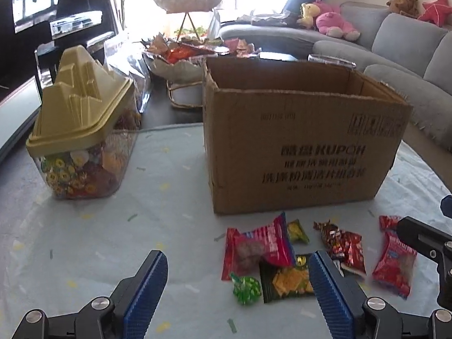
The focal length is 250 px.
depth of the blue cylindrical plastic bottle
blue cylindrical plastic bottle not visible
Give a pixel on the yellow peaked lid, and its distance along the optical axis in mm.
(86, 141), 247 mm
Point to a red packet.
(265, 247)
